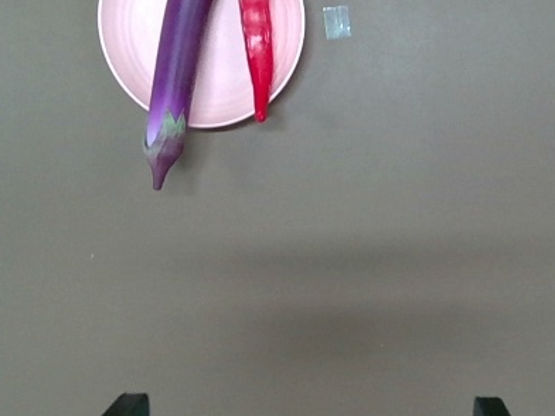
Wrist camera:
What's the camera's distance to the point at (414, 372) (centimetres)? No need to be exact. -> 57
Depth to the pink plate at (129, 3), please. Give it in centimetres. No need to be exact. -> 55
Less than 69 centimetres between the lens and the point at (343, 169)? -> yes
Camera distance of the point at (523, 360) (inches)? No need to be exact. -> 21
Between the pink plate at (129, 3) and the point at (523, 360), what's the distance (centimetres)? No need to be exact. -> 53
